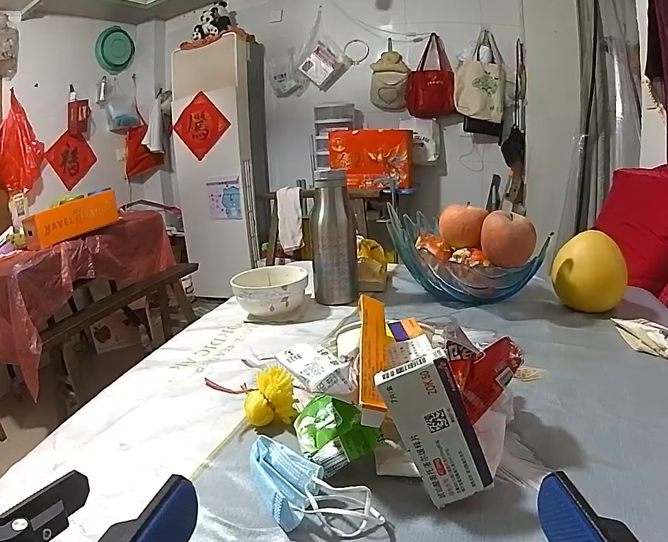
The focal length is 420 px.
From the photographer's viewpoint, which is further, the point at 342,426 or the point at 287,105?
the point at 287,105

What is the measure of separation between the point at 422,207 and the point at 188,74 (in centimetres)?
173.4

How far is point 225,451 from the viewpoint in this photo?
13.00 inches

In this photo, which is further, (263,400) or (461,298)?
(461,298)

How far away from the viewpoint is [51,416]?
1.600 meters

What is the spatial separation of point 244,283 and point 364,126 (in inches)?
82.97

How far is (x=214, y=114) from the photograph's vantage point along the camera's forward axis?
2.442m

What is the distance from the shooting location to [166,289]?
200.7cm

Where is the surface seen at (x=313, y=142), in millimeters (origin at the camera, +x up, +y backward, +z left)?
(796, -2525, 134)

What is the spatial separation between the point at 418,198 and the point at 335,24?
1275mm

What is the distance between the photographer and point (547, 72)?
1.939 m

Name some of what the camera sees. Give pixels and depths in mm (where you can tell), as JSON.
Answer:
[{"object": "yellow foam net", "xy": [269, 400]}, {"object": "orange box", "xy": [372, 352], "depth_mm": 290}, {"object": "green packet", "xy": [336, 426], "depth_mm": 315}, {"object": "white medicine box", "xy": [440, 438], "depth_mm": 239}, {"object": "blue face mask", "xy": [281, 482], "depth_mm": 256}]

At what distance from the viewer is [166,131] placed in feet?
8.986

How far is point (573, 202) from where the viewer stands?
81.95 inches

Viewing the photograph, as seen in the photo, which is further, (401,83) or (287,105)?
(287,105)

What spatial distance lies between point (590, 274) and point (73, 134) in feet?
9.512

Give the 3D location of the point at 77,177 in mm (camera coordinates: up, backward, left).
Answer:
(705, -2404, 1697)

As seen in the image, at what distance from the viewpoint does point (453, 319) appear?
0.574m
